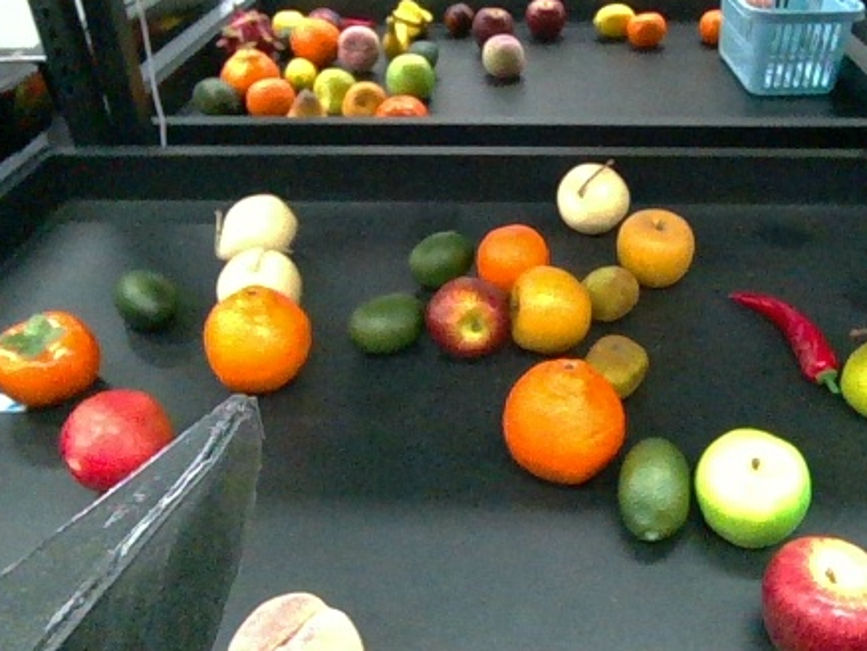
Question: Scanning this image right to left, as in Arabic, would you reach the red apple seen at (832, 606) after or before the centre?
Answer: Before.

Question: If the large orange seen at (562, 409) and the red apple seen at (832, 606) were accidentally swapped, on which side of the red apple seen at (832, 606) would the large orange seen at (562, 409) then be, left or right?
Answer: Right.

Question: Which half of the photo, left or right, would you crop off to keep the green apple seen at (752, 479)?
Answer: Left.

